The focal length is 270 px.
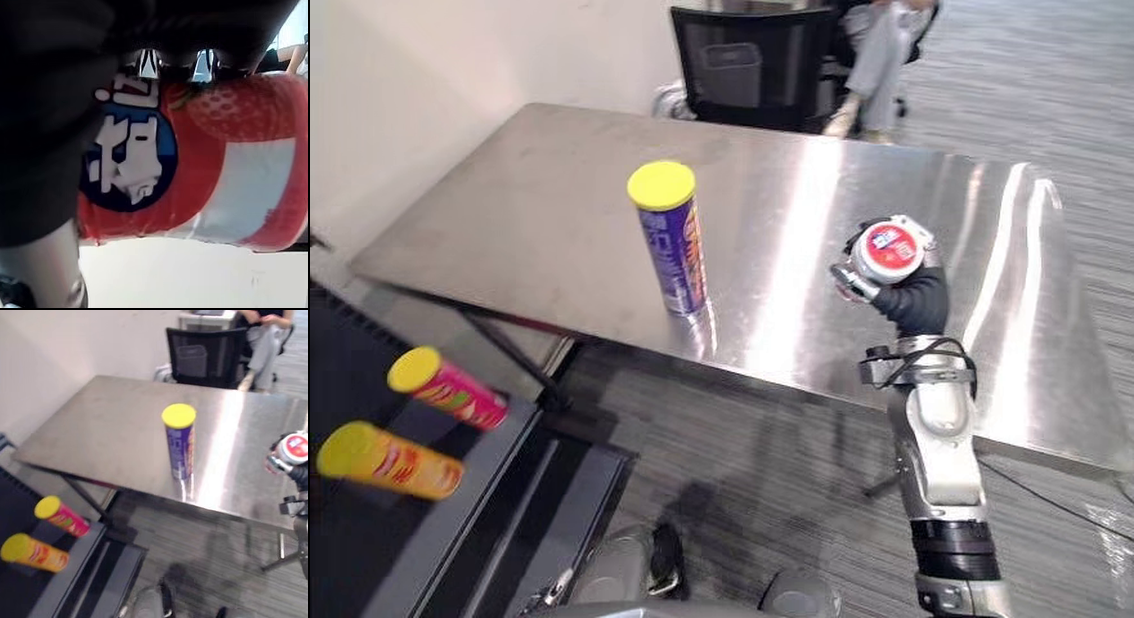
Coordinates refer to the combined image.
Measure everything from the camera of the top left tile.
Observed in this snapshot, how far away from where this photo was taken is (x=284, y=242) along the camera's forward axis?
0.103 m

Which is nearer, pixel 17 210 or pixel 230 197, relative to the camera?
pixel 17 210

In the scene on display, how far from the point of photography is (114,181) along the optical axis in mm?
88

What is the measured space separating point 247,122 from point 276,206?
30 millimetres

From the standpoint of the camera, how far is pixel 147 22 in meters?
0.068

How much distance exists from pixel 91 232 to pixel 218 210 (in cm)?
4.4

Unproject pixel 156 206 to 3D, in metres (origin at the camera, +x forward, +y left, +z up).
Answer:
(0.091, -0.001, -0.018)

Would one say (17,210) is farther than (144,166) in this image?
No

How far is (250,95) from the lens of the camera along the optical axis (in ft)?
0.331

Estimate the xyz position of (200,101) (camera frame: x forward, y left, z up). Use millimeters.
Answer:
(98, -16, 18)

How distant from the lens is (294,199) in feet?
0.315

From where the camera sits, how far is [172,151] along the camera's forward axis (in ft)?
0.300

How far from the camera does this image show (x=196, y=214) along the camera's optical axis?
9.4cm

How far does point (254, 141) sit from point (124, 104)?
4.4 cm

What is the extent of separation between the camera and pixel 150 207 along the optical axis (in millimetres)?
91

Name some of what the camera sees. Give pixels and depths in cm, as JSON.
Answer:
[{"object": "gum tub", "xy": [240, 169], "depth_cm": 9.3}]
